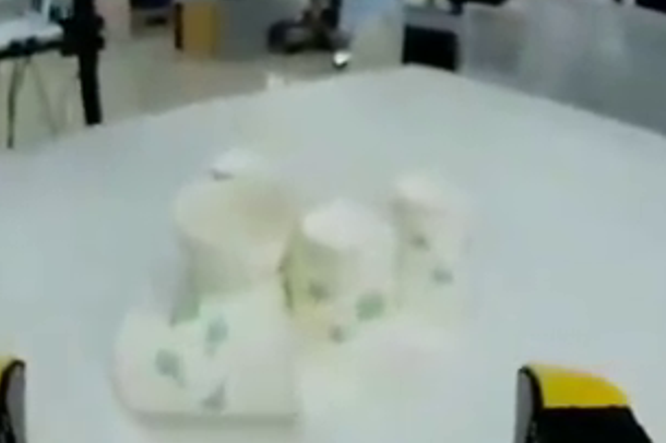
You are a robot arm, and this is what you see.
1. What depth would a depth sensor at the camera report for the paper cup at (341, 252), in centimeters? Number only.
22.5
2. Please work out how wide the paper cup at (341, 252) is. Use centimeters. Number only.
5.7
